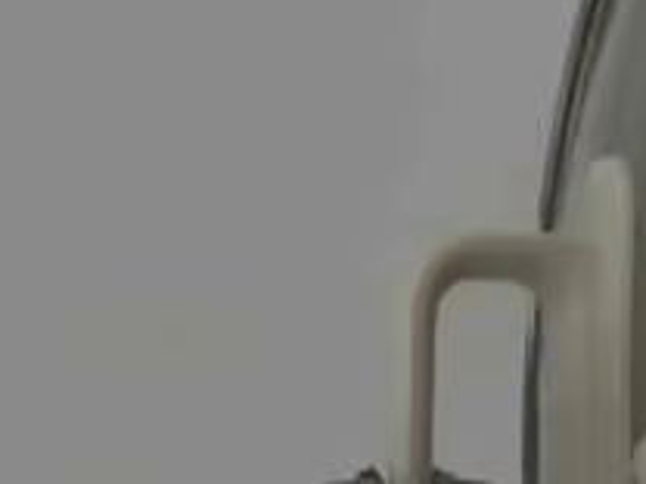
| point 234,361 range from camera | 47cm |
| estimated 3D distance, point 234,361 to point 178,401 | 3cm |
| Distance (point 336,234, point 234,336) | 7cm |
| camera-to-point 178,401 distance | 47cm |
| point 131,460 camera range | 47cm |
| point 218,358 depth from viewpoint | 47cm |
| measured depth of point 451,147 | 48cm |
